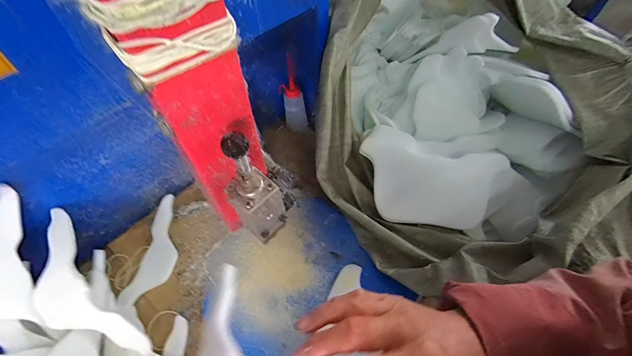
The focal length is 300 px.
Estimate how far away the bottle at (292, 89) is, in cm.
67.1
